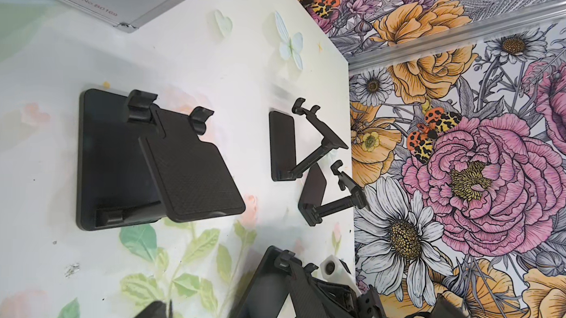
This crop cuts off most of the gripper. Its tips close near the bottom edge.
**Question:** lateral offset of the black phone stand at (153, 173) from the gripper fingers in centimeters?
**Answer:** left 10.2cm

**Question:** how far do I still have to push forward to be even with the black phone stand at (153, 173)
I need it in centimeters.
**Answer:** around 10.1cm

